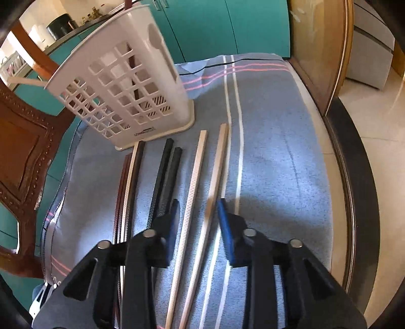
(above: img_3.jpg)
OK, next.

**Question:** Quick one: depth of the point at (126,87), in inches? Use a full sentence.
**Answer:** The photo places the point at (126,87) at a depth of 5.2 inches.

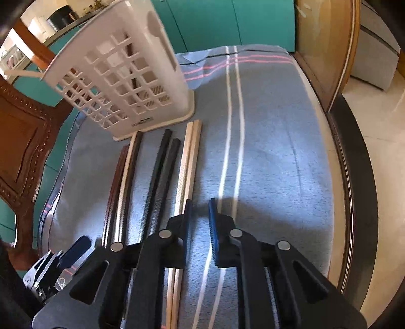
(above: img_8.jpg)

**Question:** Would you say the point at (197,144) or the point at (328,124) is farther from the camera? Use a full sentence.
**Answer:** Of the pair the point at (197,144) and the point at (328,124), the one farther out is the point at (328,124).

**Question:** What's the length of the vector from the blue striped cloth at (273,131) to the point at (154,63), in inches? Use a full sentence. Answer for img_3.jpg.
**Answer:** Taking depth into account, the blue striped cloth at (273,131) and the point at (154,63) are 5.1 inches apart.

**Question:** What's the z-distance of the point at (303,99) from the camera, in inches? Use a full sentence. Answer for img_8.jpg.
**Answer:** Seen from the camera, the point at (303,99) lies at a depth of 5.1 inches.

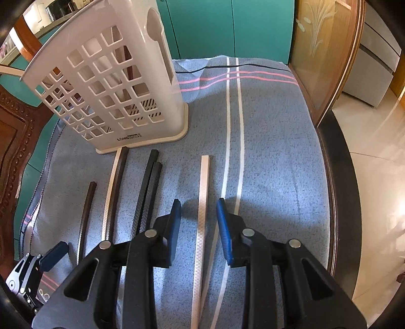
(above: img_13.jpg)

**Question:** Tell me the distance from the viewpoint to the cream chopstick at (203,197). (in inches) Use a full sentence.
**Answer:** The cream chopstick at (203,197) sits 5.0 inches from the camera.

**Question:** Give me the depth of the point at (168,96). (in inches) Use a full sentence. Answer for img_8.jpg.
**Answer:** The point at (168,96) sits 5.9 inches from the camera.

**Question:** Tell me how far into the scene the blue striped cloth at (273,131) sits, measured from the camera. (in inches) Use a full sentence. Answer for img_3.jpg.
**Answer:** Along the camera's viewing axis, the blue striped cloth at (273,131) is 5.6 inches out.

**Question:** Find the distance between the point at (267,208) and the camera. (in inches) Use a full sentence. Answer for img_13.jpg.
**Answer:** Looking through the camera, the point at (267,208) is about 4.4 inches away.

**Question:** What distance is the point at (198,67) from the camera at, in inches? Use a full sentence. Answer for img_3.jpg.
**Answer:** From the lens, the point at (198,67) is about 9.0 inches away.

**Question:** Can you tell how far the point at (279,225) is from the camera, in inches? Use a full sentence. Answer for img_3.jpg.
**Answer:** The range from the camera to the point at (279,225) is 4.1 inches.

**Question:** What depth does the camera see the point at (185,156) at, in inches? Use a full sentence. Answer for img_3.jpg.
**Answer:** The photo places the point at (185,156) at a depth of 6.7 inches.

